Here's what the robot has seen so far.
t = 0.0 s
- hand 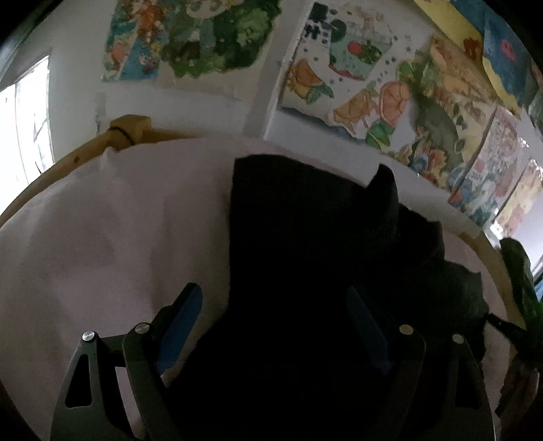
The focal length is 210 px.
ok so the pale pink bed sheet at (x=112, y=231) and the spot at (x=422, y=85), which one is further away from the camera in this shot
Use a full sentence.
Of the pale pink bed sheet at (x=112, y=231) and the spot at (x=422, y=85), the one with the larger depth is the spot at (x=422, y=85).
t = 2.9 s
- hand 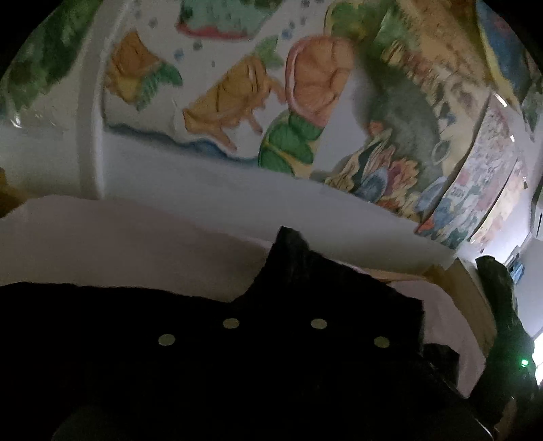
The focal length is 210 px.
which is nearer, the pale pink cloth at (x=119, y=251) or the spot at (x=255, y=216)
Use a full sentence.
Checking the pale pink cloth at (x=119, y=251) against the spot at (x=255, y=216), the one with less depth is the pale pink cloth at (x=119, y=251).
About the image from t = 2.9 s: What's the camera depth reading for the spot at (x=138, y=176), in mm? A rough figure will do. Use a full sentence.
The z-distance from the camera to the spot at (x=138, y=176) is 209 mm.
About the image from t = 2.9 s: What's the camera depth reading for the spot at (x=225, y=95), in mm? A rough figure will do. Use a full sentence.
The camera sees the spot at (x=225, y=95) at a depth of 164 mm.
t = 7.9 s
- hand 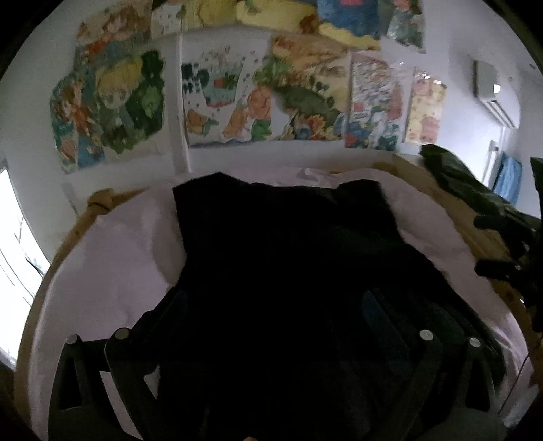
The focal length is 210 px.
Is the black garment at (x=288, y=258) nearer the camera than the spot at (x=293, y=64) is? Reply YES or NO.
YES.
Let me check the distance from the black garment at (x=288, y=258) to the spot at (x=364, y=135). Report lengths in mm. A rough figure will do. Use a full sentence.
Going straight from the black garment at (x=288, y=258) to the spot at (x=364, y=135) covers 620 mm.
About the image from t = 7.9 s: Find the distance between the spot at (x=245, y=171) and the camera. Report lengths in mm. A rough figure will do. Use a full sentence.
From where the picture was taken, the spot at (x=245, y=171) is about 618 mm away.
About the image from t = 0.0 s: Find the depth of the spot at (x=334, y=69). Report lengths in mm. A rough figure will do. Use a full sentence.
The estimated depth of the spot at (x=334, y=69) from the camera is 311 mm.
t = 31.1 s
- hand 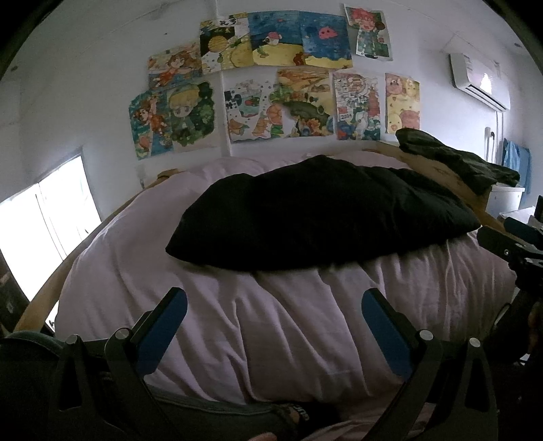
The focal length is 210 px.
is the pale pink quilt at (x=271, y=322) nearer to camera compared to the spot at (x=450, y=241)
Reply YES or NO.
YES.
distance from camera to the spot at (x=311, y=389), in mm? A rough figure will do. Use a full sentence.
The spot at (x=311, y=389) has a depth from the camera of 181 mm.
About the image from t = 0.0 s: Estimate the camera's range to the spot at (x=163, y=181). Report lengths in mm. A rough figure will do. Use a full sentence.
From where the picture was taken, the spot at (x=163, y=181) is about 218 mm away.
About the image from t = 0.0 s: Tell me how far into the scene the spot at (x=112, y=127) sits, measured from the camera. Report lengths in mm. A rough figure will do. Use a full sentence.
Seen from the camera, the spot at (x=112, y=127) lies at a depth of 346 mm.
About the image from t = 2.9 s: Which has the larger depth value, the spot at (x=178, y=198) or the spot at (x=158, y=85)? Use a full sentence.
For the spot at (x=178, y=198) versus the spot at (x=158, y=85), the deeper object is the spot at (x=178, y=198).
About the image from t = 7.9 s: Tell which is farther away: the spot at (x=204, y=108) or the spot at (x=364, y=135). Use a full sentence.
Of the spot at (x=204, y=108) and the spot at (x=364, y=135), the more distant from the viewpoint is the spot at (x=364, y=135).
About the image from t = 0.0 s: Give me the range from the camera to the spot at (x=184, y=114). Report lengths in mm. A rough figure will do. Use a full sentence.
Seen from the camera, the spot at (x=184, y=114) lies at a depth of 407 mm.
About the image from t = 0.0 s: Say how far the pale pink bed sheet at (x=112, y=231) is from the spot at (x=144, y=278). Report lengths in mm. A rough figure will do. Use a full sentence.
Measured in 3D, the distance from the pale pink bed sheet at (x=112, y=231) to the spot at (x=144, y=278) is 59 mm.
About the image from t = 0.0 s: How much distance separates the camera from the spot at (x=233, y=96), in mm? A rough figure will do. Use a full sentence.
Judging by eye, the spot at (x=233, y=96) is 377 mm from the camera.
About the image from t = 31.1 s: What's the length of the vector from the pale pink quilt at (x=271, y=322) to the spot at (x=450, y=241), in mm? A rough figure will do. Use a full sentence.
The estimated distance from the spot at (x=450, y=241) to the pale pink quilt at (x=271, y=322) is 359 mm.
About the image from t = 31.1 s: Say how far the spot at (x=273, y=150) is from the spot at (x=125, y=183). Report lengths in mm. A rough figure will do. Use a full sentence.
The estimated distance from the spot at (x=125, y=183) to the spot at (x=273, y=150) is 893 mm.
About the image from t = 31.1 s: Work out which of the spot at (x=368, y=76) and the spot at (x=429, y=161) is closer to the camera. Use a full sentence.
In the comparison between the spot at (x=368, y=76) and the spot at (x=429, y=161), the closer to the camera is the spot at (x=429, y=161).
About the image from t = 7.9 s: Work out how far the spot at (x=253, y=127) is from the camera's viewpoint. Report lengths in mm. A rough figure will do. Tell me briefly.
The scene depth at the spot at (x=253, y=127) is 586 mm.
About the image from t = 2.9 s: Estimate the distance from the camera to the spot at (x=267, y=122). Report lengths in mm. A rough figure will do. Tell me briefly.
The depth of the spot at (x=267, y=122) is 190 mm.
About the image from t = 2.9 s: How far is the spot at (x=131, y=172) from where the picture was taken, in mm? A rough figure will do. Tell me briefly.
The depth of the spot at (x=131, y=172) is 205 mm.
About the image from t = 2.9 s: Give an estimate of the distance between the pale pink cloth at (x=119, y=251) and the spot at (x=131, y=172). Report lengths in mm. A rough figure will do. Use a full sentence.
The distance from the pale pink cloth at (x=119, y=251) to the spot at (x=131, y=172) is 117 mm.
